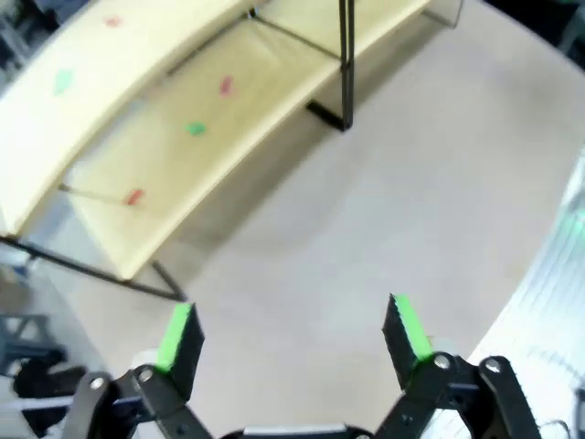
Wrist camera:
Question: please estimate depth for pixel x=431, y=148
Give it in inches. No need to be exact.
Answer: Pixel x=431, y=148 appears at a camera distance of 21 inches.

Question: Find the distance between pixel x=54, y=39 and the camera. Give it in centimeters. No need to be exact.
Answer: The distance between the lens and pixel x=54, y=39 is 26 centimeters.

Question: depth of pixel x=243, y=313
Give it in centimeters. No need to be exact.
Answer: The depth of pixel x=243, y=313 is 49 centimeters.

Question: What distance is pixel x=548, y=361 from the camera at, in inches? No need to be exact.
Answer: The range from the camera to pixel x=548, y=361 is 21 inches.

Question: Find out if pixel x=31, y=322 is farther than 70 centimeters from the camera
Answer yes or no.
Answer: yes

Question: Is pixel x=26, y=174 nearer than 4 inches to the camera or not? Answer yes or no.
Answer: no

